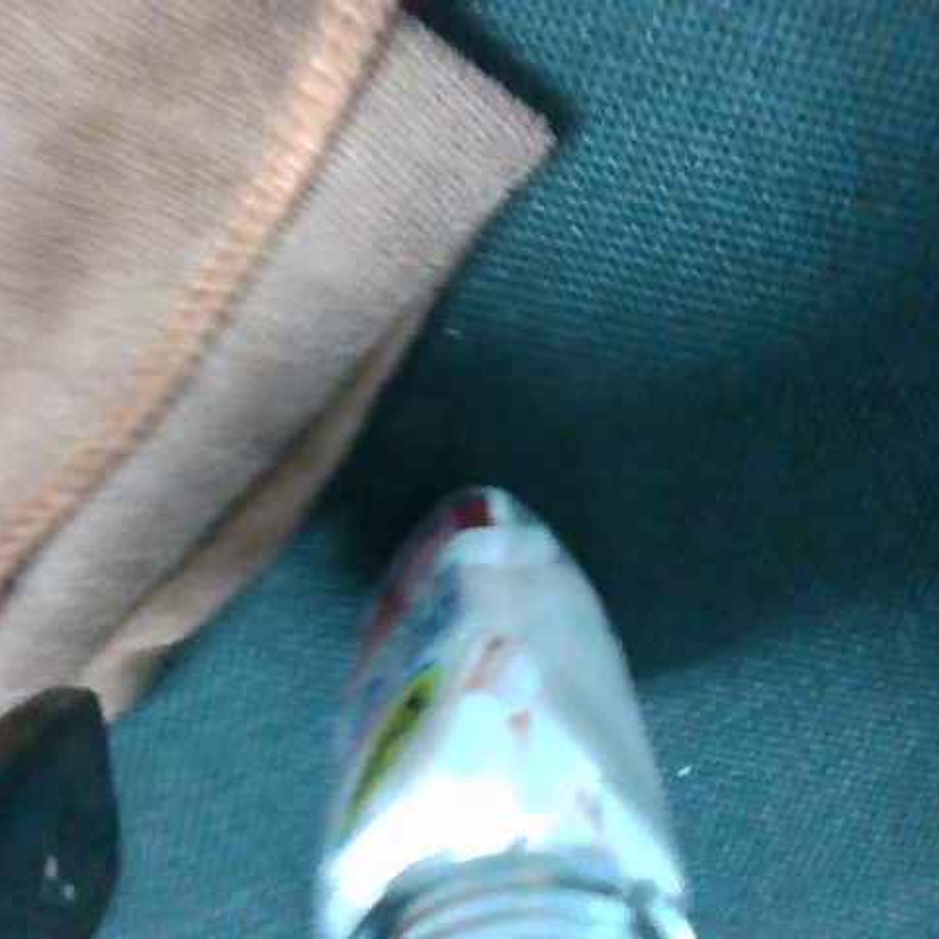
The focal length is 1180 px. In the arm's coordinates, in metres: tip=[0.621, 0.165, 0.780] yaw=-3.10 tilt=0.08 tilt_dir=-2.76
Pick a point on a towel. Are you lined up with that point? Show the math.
Towel: pixel (100, 294)
Where the gripper would land: (571, 766)
Error right in the picture: about -0.049 m
Error up in the picture: about 0.045 m
Picture right, in the arm's axes = (cos(yaw), sin(yaw)) = (cos(-3.10), sin(-3.10)) = (-0.999, -0.042)
Picture up, in the arm's axes = (-sin(yaw), cos(yaw)) = (0.042, -0.999)
Move = error right * picture right + error up * picture up = -0.049 * (-0.999, -0.042) + 0.045 * (0.042, -0.999) = (0.051, -0.043) m
Goal = tip + move = (0.621, 0.165) + (0.051, -0.043) = (0.672, 0.122) m
Distance to move = sqrt(0.051^2 + (-0.043)^2) = 0.067 m
Lined up (within 0.02 m)? 0.067 >= 0.02, so no
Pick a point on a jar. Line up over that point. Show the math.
Jar: pixel (491, 744)
Where the gripper would land: (571, 766)
Error right in the picture: about -0.009 m
Error up in the picture: about 0.007 m
Picture right, in the arm's axes = (cos(yaw), sin(yaw)) = (cos(-3.10), sin(-3.10)) = (-0.999, -0.042)
Picture up, in the arm's axes = (-sin(yaw), cos(yaw)) = (0.042, -0.999)
Move = error right * picture right + error up * picture up = -0.009 * (-0.999, -0.042) + 0.007 * (0.042, -0.999) = (0.009, -0.007) m
Goal = tip + move = (0.621, 0.165) + (0.009, -0.007) = (0.630, 0.158) m
Distance to move = sqrt(0.009^2 + (-0.007)^2) = 0.011 m
Lined up before moving (within 0.02 m)? 0.011 < 0.02, so yes
